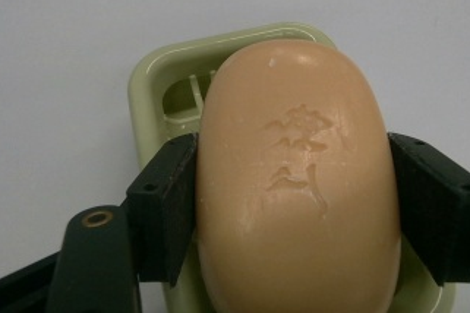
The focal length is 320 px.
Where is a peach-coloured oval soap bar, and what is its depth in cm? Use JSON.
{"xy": [299, 233], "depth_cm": 7.1}
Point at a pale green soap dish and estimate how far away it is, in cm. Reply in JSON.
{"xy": [173, 72], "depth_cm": 12.8}
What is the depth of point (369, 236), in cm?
7.4
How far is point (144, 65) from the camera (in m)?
0.122
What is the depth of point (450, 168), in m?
0.074
